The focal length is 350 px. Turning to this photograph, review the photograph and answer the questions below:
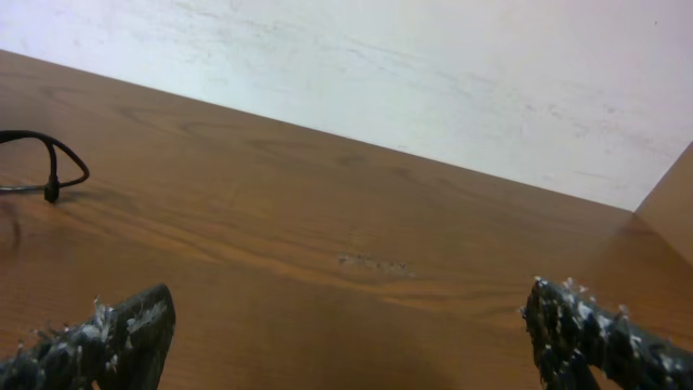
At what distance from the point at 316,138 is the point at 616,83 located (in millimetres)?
463

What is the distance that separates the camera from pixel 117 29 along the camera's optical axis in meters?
0.536

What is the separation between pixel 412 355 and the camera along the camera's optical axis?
0.905ft

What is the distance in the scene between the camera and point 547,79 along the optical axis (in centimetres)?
52.6

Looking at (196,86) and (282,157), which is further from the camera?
(196,86)

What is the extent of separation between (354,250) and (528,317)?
10.75 inches

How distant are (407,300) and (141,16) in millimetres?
552

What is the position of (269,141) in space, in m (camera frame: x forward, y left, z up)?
(0.522, 0.110, 0.077)

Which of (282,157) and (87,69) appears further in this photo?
(87,69)

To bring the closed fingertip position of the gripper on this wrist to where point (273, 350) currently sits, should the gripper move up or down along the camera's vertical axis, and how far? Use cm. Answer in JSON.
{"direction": "down", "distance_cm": 7.9}

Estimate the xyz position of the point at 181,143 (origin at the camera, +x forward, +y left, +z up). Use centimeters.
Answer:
(46.0, 21.3, 6.6)

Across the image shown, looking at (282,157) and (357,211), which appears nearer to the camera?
(357,211)

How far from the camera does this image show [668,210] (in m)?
0.573

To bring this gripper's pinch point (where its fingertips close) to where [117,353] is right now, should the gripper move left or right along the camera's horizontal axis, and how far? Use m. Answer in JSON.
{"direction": "left", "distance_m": 0.047}

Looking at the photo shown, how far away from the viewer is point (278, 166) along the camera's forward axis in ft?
1.539

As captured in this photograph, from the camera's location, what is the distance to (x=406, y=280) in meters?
0.346

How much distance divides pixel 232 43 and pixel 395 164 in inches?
12.26

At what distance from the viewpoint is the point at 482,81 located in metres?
0.533

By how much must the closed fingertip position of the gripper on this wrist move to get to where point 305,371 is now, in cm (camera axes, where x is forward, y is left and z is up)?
(15.2, 2.6, -9.0)

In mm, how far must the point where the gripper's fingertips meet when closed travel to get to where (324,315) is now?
205

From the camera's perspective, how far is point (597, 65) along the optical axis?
514mm

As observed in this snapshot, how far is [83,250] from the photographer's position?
287 mm

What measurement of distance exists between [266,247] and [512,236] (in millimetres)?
319

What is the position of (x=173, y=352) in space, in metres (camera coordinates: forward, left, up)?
(0.236, 0.115, -0.108)

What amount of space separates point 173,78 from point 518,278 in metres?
0.575

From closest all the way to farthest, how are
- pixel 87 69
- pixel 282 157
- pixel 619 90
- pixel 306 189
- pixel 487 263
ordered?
1. pixel 487 263
2. pixel 306 189
3. pixel 282 157
4. pixel 619 90
5. pixel 87 69

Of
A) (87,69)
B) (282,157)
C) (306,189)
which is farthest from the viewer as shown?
(87,69)
